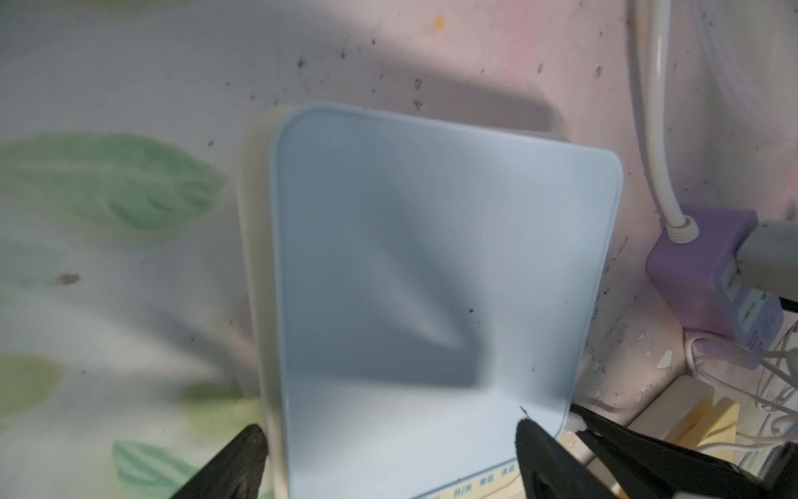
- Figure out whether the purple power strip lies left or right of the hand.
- Right
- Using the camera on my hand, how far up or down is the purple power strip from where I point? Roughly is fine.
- Up 1 cm
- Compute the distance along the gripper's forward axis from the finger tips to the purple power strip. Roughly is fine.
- ~9 cm
